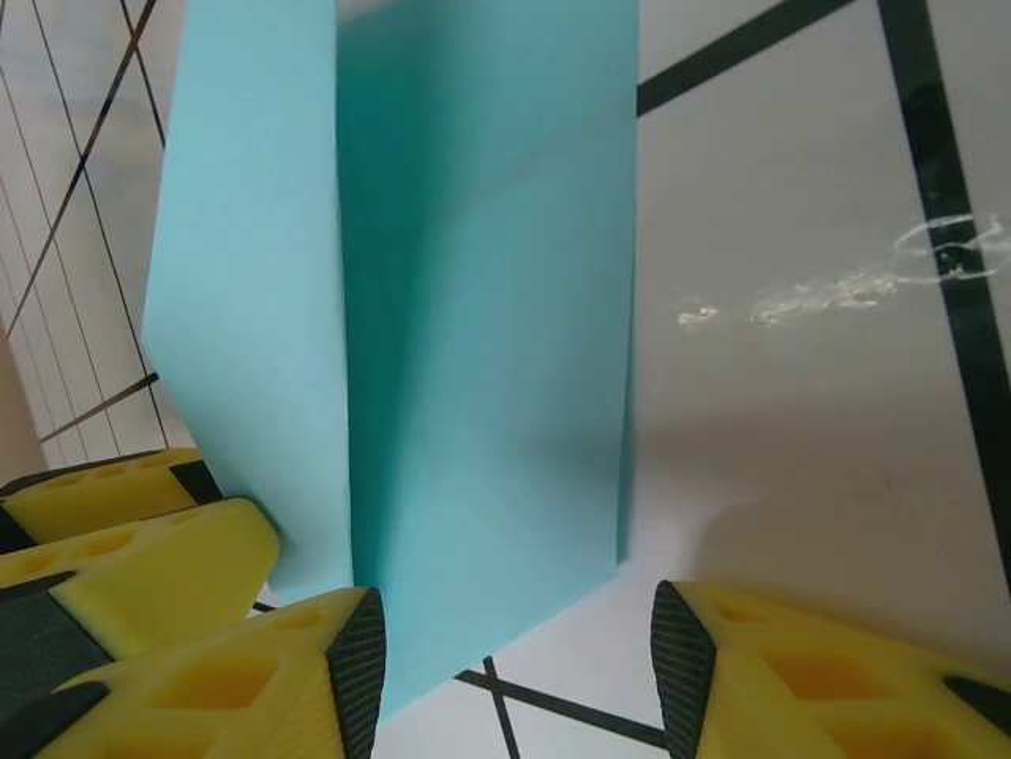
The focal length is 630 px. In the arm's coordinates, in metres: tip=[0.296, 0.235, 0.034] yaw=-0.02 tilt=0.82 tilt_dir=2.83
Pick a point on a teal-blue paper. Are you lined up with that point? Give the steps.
Teal-blue paper: at (485, 111)
Going straight down, the gripper lands at: (608, 561)
Error right in the picture ≈ -0.025 m
Error up in the picture ≈ 0.076 m
Picture right, in the arm's axes = (cos(yaw), sin(yaw)) = (cos(-0.02), sin(-0.02)) = (1.000, -0.020)
Picture up, in the arm's axes = (-sin(yaw), cos(yaw)) = (0.020, 1.000)
Move = error right · picture right + error up · picture up = -0.025 · (1.000, -0.020) + 0.076 · (0.020, 1.000) = (-0.023, 0.076) m
Target = tip + move = (0.296, 0.235) + (-0.023, 0.076) = (0.273, 0.311) m
Distance to move = √((-0.023)² + 0.076²) = 0.079 m
Lined up (within 0.02 m)? 0.079 ≥ 0.02, so no
